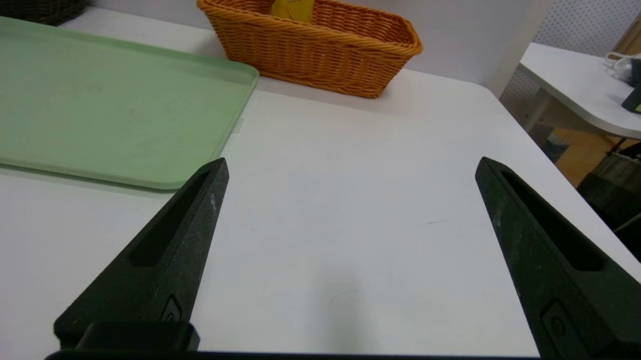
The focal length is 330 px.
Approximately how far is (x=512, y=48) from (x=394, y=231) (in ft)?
1.63

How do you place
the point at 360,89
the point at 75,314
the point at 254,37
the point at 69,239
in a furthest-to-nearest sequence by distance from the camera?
the point at 360,89, the point at 254,37, the point at 69,239, the point at 75,314

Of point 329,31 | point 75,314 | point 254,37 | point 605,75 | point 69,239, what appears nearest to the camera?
point 75,314

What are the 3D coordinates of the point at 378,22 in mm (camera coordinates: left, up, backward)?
(-92, 264, -534)

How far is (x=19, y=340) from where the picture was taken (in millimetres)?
165

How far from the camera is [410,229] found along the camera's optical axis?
0.28 m

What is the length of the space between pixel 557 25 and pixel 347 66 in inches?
43.55

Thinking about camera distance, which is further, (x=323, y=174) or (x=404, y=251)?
(x=323, y=174)

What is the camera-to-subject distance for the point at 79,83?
35.8 centimetres

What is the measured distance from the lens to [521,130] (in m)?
0.48

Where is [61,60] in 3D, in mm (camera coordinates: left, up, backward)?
(318, 149, -390)

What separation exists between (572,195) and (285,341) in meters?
0.36

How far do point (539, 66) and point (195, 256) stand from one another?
0.98 m

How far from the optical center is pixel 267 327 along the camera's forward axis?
0.629 feet

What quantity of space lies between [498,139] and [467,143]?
6.1cm

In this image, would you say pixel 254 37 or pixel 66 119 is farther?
pixel 254 37

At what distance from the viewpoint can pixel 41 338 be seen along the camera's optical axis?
16.8cm

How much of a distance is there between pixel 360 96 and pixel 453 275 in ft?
0.98

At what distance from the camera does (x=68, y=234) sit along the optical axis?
0.21 metres

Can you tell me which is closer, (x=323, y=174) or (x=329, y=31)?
(x=323, y=174)

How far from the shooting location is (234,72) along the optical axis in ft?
1.47

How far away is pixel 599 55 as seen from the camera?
1.18 meters

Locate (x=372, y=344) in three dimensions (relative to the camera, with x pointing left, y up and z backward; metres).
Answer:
(-0.030, -0.098, -0.195)
